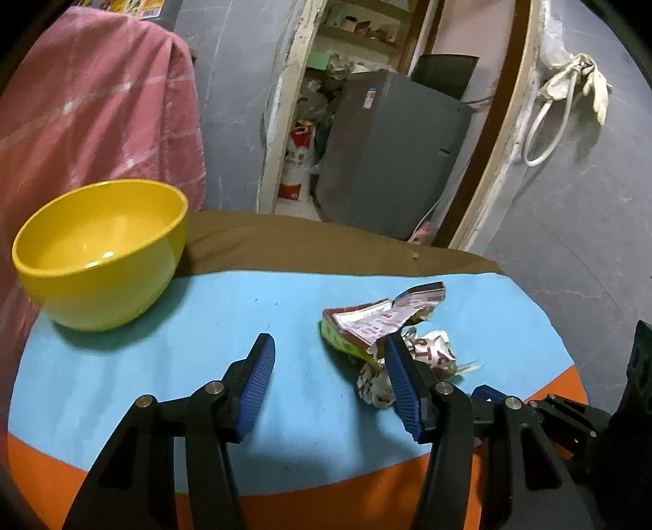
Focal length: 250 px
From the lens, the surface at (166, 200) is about 0.160 m away.
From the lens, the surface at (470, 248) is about 0.860 m away.
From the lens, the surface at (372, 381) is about 0.126 m away.
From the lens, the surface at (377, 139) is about 0.890 m away.
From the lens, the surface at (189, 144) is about 0.368 m away.
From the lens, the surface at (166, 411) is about 0.061 m away.
